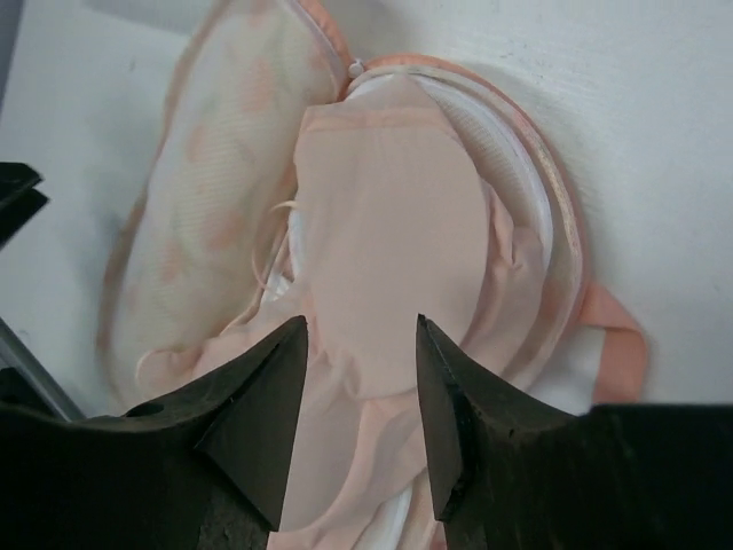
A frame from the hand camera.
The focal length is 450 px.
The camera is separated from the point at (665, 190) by 19.3 centimeters.
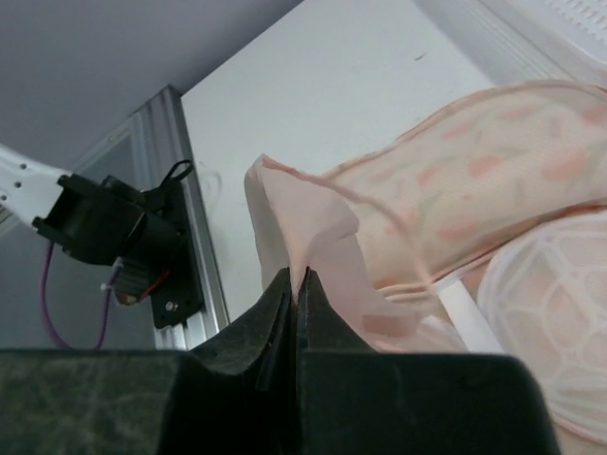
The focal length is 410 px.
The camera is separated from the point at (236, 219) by 48.7 centimeters.
